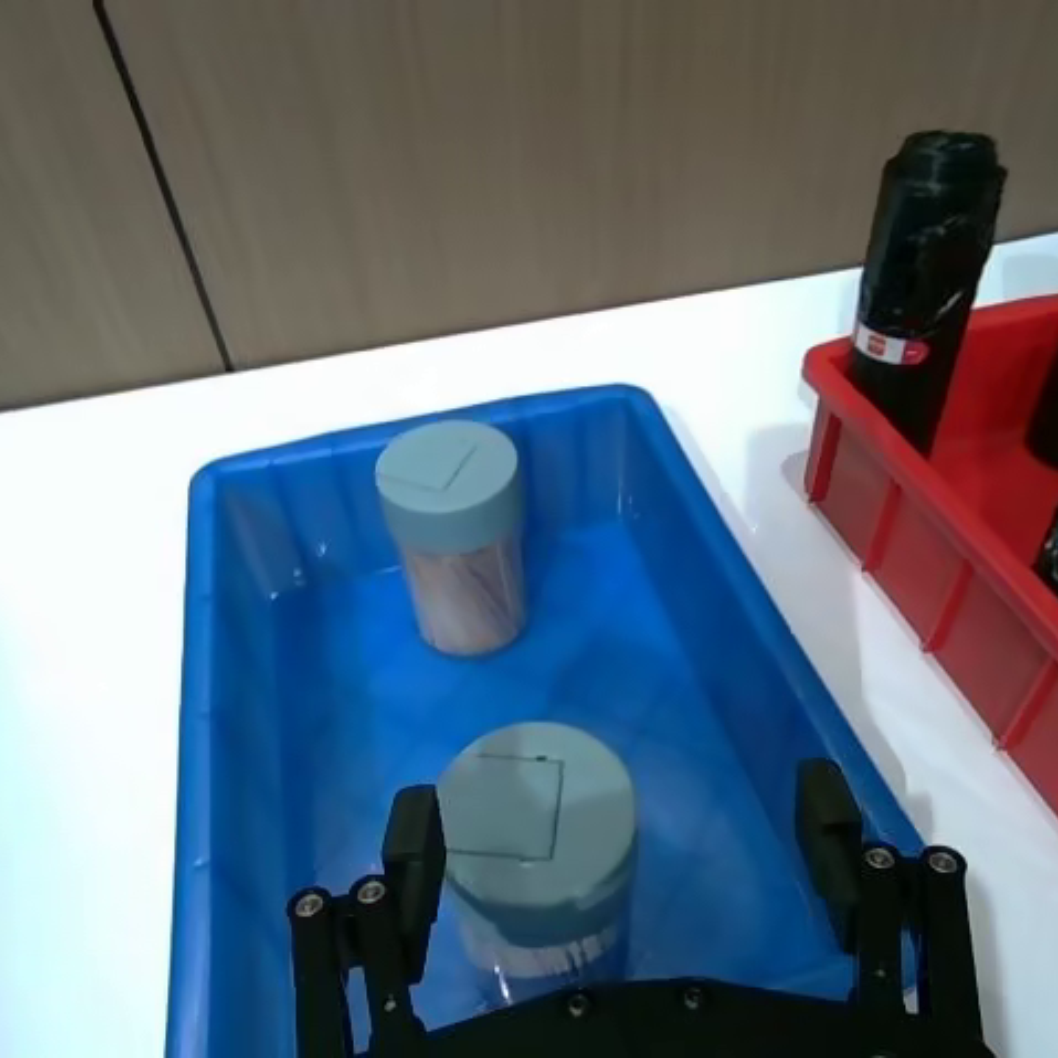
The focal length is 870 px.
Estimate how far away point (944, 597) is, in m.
0.324
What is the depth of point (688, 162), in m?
0.501
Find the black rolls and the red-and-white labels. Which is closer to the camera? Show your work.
Black rolls: pixel (928, 241), depth ≈ 29.6 cm
Red-and-white labels: pixel (884, 341), depth ≈ 33.2 cm
Depths: 29.6 < 33.2
Closer to the camera: black rolls
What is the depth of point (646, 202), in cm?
51.0
